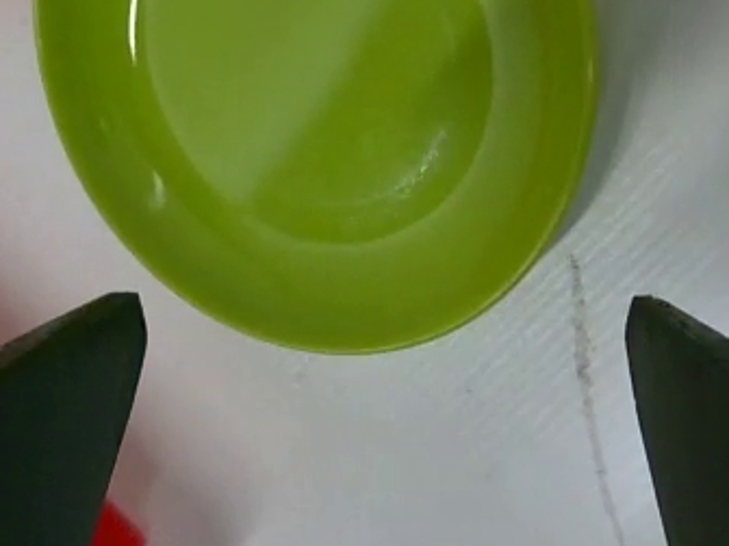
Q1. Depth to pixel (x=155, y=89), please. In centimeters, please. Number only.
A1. 23.6

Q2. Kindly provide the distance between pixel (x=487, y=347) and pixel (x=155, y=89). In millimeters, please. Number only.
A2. 115

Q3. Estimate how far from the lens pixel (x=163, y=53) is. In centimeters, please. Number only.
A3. 23.0

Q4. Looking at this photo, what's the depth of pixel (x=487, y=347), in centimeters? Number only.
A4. 22.6

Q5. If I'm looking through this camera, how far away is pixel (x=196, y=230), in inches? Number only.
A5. 9.6

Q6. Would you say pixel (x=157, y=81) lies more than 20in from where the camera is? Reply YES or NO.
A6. NO.

